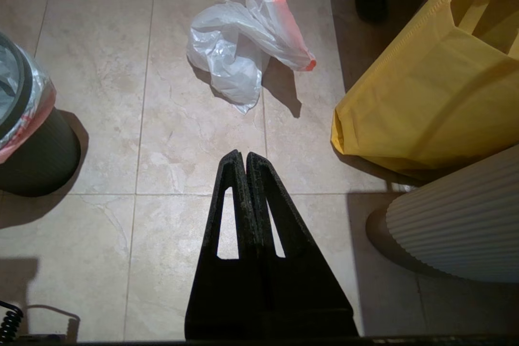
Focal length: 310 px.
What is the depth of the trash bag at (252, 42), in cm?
64.2
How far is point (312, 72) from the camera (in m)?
0.805
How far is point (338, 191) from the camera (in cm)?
70.3
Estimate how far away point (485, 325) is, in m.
0.617
